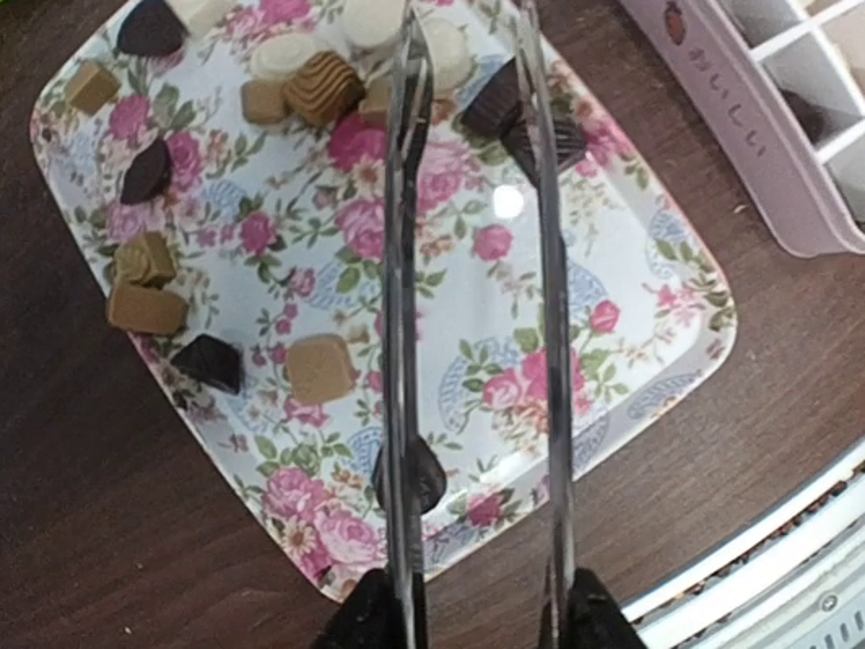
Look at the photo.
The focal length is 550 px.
Q1. If only the left half of the picture were blacked out, would the floral tray located at 269,217 be mostly blacked out too?
1) yes
2) no
A1. 1)

Q2. Would cropping away the right half of this picture keep the part of the floral tray located at 269,217 in view?
1) no
2) yes
A2. 2)

Q3. After giving the photo a quarter turn to the right, is the gripper above or below the ribbed tan chocolate located at 322,91?
1) above
2) below
A3. 2)

